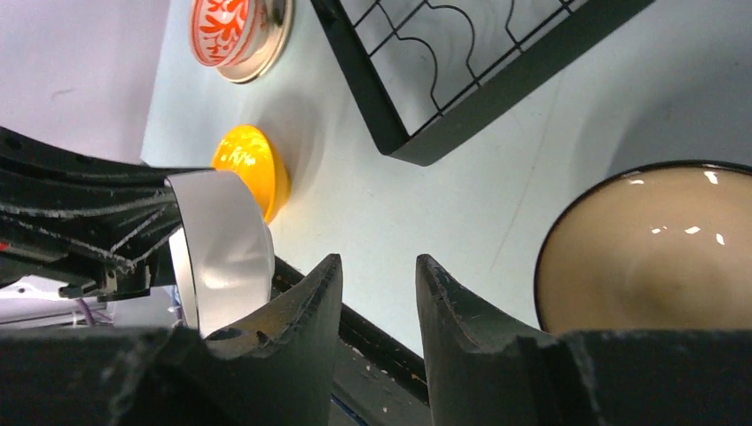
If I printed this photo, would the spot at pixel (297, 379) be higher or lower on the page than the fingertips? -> In the photo, the spot at pixel (297, 379) appears lower than the fingertips.
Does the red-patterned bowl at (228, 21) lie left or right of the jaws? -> Going by the photo, left.
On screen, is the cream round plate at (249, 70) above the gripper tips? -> Yep.
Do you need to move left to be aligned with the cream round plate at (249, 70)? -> Yep.
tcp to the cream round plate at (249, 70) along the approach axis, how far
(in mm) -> The cream round plate at (249, 70): 338 millimetres.
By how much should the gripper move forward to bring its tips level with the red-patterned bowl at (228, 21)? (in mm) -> Looks like 399 millimetres.
